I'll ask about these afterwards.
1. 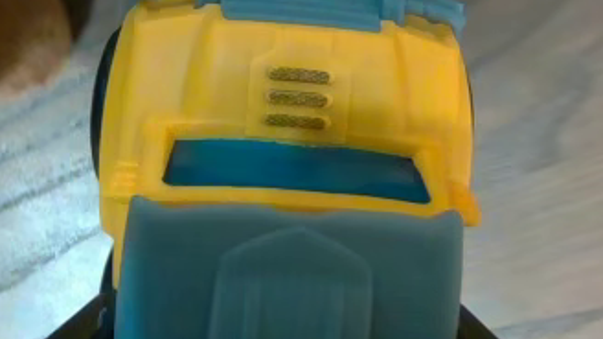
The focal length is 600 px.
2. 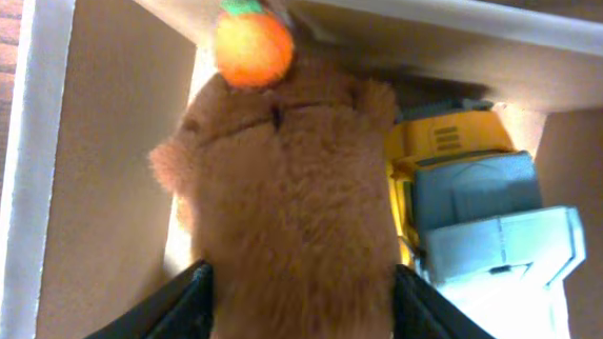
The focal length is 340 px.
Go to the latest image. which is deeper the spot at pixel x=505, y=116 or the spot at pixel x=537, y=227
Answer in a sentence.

Out of the spot at pixel x=505, y=116 and the spot at pixel x=537, y=227, the one further from the camera is the spot at pixel x=505, y=116.

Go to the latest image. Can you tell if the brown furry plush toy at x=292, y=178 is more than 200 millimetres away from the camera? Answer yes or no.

No

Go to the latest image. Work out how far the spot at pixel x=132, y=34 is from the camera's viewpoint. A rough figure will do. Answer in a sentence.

The distance from the camera to the spot at pixel x=132, y=34 is 110 millimetres.

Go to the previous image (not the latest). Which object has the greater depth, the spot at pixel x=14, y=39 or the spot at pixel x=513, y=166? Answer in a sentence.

Seen from the camera, of the spot at pixel x=14, y=39 and the spot at pixel x=513, y=166 the further one is the spot at pixel x=513, y=166.

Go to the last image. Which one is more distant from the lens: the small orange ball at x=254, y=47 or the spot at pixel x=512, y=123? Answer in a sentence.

Of the small orange ball at x=254, y=47 and the spot at pixel x=512, y=123, the more remote from the camera is the spot at pixel x=512, y=123.

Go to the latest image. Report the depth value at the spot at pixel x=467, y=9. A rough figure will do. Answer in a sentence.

The distance from the camera to the spot at pixel x=467, y=9 is 81 millimetres.

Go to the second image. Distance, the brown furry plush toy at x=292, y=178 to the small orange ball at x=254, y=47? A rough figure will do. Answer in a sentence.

The actual distance between the brown furry plush toy at x=292, y=178 and the small orange ball at x=254, y=47 is close to 34 millimetres.

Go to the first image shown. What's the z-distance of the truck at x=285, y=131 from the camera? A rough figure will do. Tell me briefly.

The truck at x=285, y=131 is at a depth of 81 millimetres.

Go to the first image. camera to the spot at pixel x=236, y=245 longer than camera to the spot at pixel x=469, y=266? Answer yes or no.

No

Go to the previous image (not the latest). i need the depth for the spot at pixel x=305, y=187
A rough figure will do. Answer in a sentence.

In camera coordinates, the spot at pixel x=305, y=187 has a depth of 77 millimetres.

